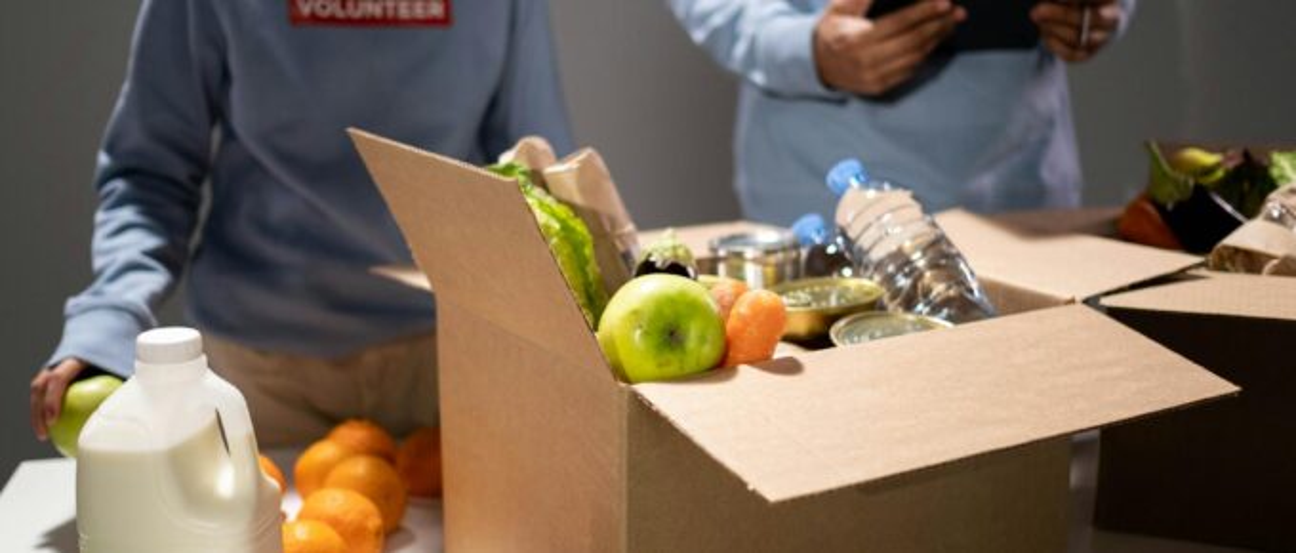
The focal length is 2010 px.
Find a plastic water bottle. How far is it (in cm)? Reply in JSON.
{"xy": [904, 248], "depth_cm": 152.6}
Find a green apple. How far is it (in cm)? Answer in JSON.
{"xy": [662, 328], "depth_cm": 124.1}
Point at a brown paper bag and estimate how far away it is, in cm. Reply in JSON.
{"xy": [597, 212], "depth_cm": 147.8}
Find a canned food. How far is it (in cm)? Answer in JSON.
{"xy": [881, 327], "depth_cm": 138.4}
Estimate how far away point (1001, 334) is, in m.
1.315
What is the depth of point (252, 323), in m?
1.889
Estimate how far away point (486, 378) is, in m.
1.367
